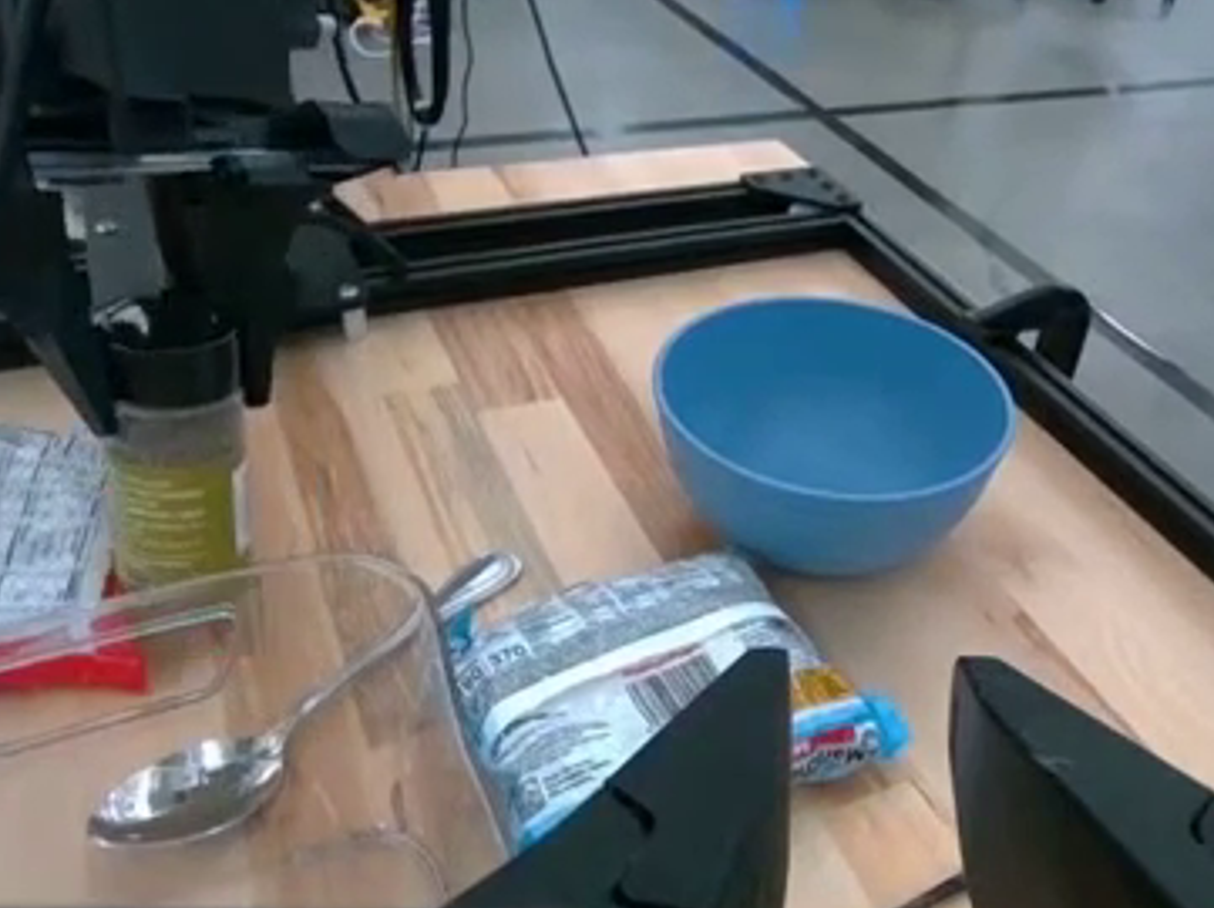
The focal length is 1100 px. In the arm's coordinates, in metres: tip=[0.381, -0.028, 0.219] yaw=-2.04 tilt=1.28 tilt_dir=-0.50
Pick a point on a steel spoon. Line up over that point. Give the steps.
Steel spoon: pixel (210, 781)
Spot straight below the gripper: below the picture
Offset right in the picture ~ -0.171 m
Offset up in the picture ~ 0.145 m
Picture right, in the arm's axes = (cos(yaw), sin(yaw)) = (cos(-2.04), sin(-2.04)) = (-0.452, -0.892)
Picture up, in the arm's axes = (-sin(yaw), cos(yaw)) = (0.892, -0.452)
Move = offset right * picture right + offset up * picture up = -0.171 * (-0.452, -0.892) + 0.145 * (0.892, -0.452) = (0.207, 0.087) m
Target = tip + move = (0.381, -0.028) + (0.207, 0.087) = (0.588, 0.059) m
Length of the move = sqrt(0.207**2 + 0.087**2) = 0.225 m
Lined up already (within 0.02 m)? 0.225 >= 0.02, so no
